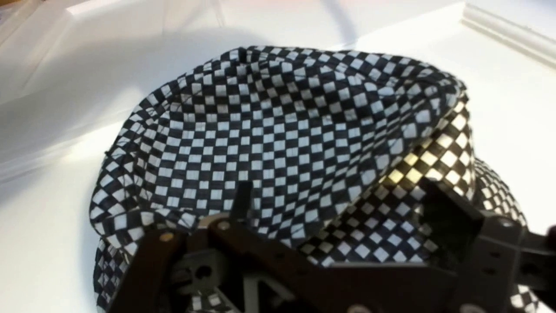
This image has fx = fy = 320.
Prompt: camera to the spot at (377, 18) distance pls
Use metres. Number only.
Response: 0.428

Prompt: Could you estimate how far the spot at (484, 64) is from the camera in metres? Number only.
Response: 0.350

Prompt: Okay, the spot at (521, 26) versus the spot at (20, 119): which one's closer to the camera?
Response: spot at (521, 26)

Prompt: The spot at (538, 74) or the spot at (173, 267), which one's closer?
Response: spot at (173, 267)

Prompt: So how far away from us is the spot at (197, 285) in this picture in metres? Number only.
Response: 0.115

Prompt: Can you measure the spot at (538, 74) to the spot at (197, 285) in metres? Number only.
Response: 0.380

